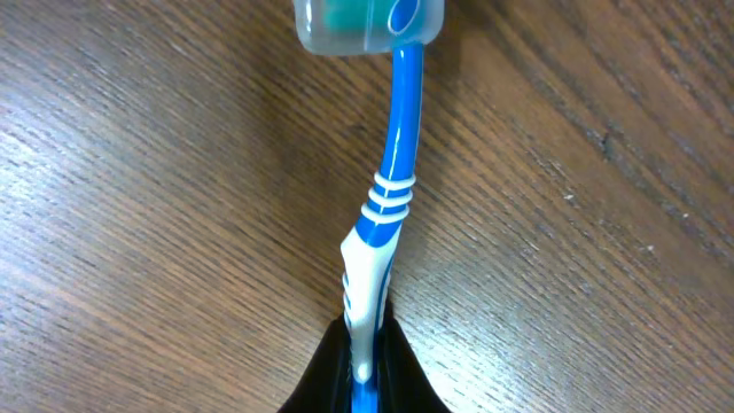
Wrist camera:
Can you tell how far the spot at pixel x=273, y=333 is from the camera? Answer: 9.6 cm
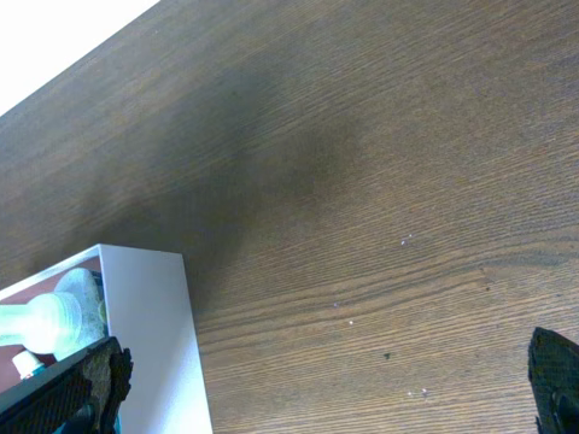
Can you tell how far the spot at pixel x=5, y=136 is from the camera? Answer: 60.9 cm
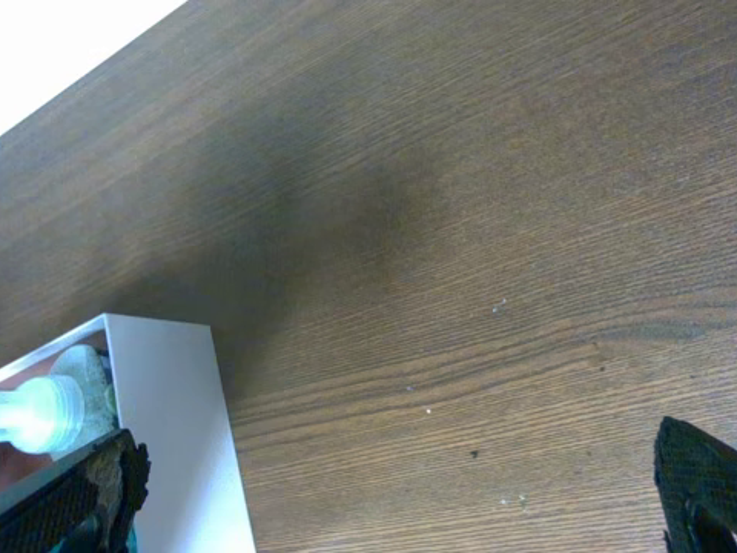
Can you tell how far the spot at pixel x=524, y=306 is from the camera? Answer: 29.0 cm
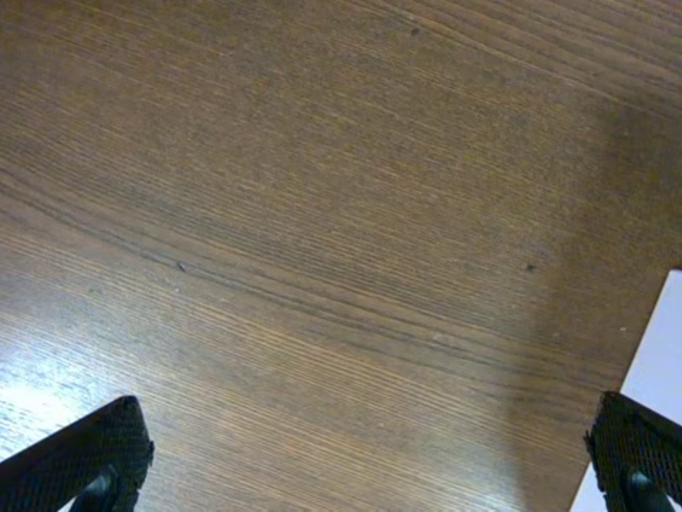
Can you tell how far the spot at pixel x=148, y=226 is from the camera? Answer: 26.3 cm
